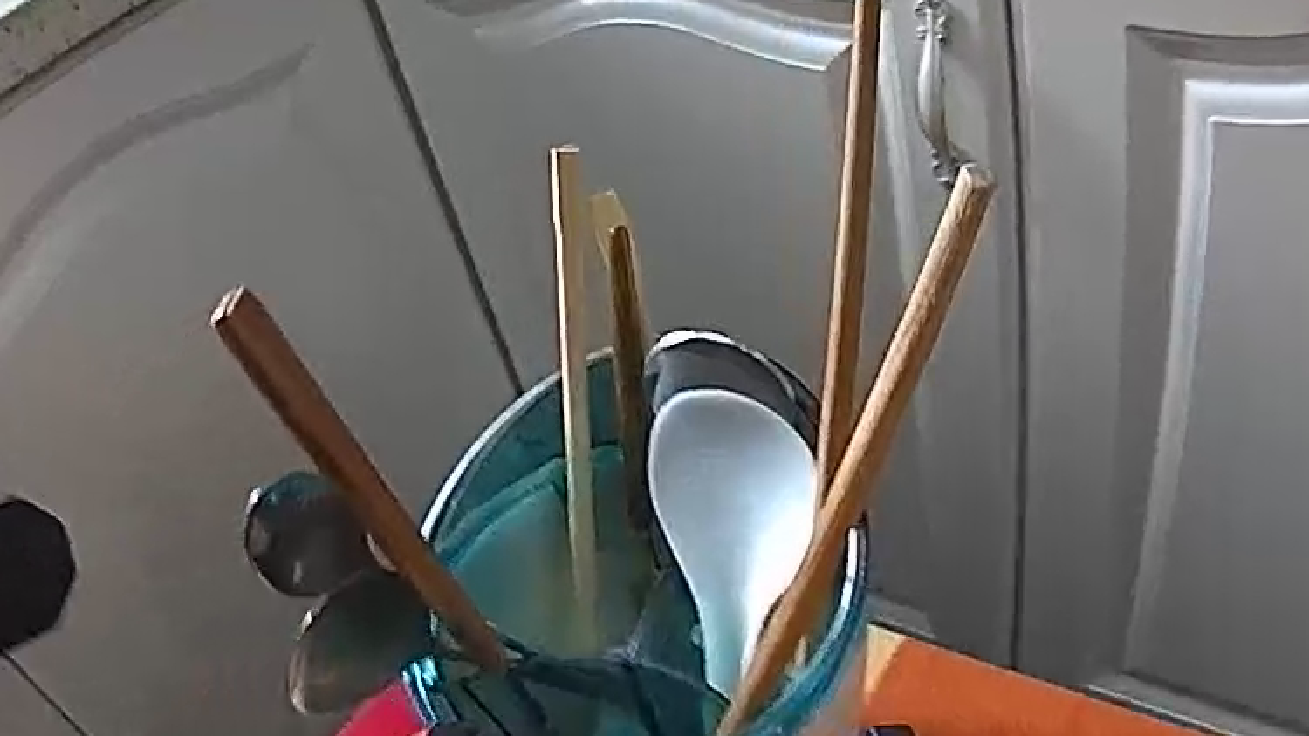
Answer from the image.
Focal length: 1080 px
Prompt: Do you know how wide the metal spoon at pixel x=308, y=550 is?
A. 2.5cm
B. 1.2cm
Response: A. 2.5cm

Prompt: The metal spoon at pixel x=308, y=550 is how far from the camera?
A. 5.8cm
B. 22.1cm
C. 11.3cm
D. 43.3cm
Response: B. 22.1cm

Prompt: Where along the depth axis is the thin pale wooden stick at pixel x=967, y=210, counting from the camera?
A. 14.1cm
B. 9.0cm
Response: A. 14.1cm

